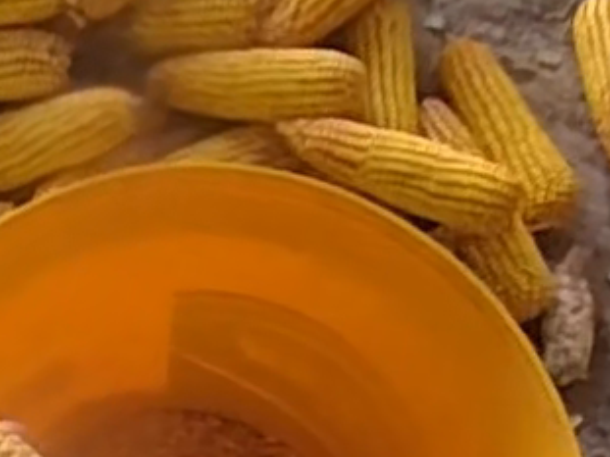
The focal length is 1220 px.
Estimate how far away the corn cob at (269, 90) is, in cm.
84.1
